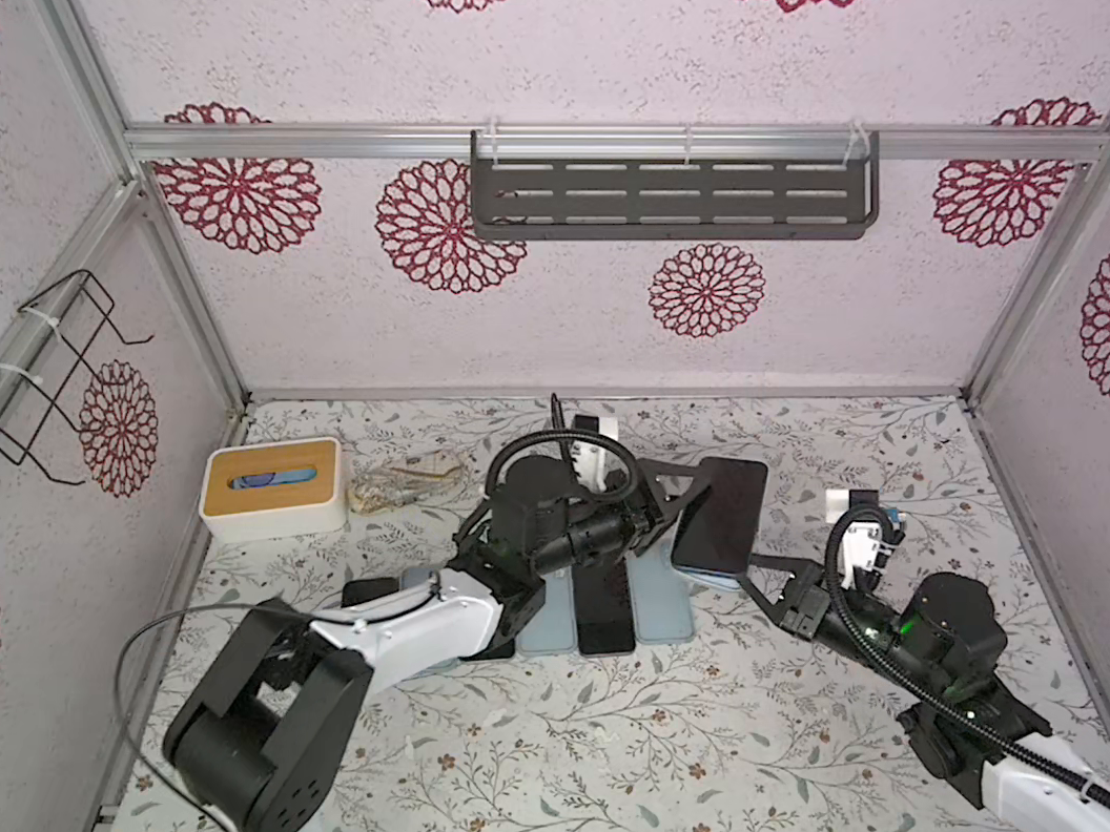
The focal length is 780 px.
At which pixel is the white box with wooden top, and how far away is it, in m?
(262, 489), 1.070 m
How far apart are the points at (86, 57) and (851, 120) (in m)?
0.867
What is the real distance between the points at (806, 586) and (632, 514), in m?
0.167
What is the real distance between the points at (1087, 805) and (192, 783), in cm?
58.3
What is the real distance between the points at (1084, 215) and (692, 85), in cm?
54.2
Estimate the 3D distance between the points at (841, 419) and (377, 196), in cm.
75.3
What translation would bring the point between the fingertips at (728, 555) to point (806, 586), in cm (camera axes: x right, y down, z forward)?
5.8, 2.2, -5.1
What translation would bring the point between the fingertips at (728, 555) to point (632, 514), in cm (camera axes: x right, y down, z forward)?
-9.2, -4.0, -1.5
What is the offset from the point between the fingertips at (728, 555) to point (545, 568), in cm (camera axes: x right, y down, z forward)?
-17.3, 1.2, -0.6
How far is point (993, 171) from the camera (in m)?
0.999
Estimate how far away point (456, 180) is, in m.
0.999
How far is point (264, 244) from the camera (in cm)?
106.6
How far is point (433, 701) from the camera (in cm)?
92.5
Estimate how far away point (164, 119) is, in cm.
93.2
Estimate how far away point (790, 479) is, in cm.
114.4
